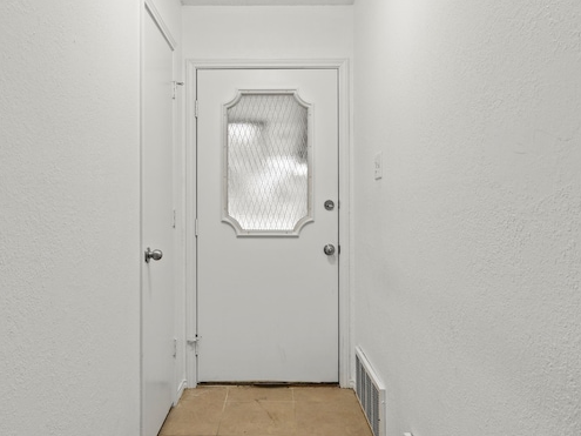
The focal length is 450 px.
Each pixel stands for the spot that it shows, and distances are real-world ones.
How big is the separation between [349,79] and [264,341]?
5.56ft

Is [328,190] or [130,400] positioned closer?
[130,400]

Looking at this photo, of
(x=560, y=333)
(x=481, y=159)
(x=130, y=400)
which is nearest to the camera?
(x=560, y=333)

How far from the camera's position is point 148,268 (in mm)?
1983

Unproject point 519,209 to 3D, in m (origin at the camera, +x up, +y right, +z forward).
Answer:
(0.02, 0.45, 0.91)

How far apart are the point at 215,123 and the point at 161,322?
4.06ft

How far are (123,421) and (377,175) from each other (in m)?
1.48

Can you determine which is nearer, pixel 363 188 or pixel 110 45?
pixel 110 45

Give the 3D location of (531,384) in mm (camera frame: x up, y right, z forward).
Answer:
(-317, 457, 892)

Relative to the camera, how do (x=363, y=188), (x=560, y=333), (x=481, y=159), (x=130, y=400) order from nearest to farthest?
(x=560, y=333)
(x=481, y=159)
(x=130, y=400)
(x=363, y=188)

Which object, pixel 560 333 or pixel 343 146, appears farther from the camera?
pixel 343 146

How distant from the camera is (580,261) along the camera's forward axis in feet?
2.41

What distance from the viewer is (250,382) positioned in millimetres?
2804

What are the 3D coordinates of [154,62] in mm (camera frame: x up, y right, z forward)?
(732, -643, 2091)

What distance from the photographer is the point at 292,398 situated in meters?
2.62

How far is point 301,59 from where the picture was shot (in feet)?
9.08

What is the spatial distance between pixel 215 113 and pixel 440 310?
1917 millimetres

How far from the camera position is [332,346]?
2.82 metres

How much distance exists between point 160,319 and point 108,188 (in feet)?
3.12

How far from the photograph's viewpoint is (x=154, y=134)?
82.6 inches

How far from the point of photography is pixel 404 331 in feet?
5.73

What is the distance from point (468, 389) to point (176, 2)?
8.10ft

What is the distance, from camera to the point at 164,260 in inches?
91.9
